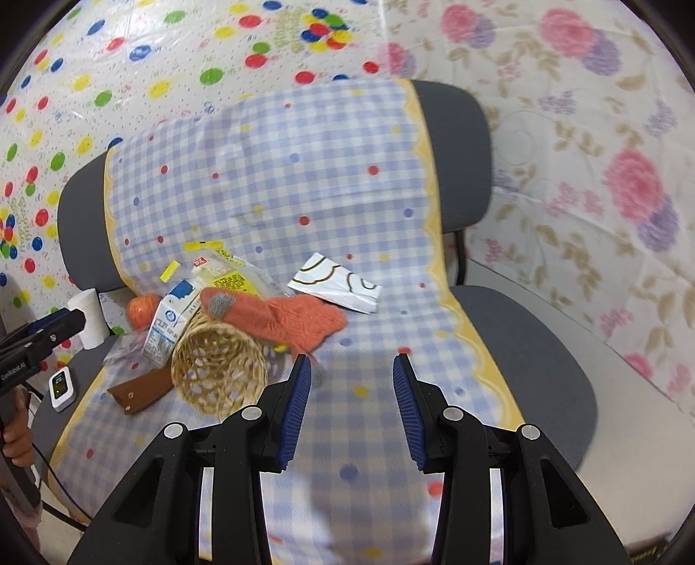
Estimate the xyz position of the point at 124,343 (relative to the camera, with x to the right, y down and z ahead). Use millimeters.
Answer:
(-413, 85, 354)

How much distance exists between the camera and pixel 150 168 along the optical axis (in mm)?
315

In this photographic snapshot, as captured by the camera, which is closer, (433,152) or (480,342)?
(480,342)

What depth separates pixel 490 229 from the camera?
0.514m

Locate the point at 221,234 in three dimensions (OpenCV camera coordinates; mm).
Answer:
(-204, -97, 383)

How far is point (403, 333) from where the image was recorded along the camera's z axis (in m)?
0.337

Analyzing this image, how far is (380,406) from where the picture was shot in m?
0.243

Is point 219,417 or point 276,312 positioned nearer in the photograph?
point 219,417

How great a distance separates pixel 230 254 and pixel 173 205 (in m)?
0.131

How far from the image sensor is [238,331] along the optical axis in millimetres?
214

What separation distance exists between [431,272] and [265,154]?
32.3cm

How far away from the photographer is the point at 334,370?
287 mm

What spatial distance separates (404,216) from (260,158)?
0.239 meters

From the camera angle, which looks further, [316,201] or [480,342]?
[316,201]

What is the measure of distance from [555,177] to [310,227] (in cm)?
43.3

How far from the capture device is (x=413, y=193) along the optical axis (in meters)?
0.382

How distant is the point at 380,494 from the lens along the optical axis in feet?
0.548

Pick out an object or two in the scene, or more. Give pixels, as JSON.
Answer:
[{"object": "tipped-over woven wicker basket", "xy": [218, 364]}]
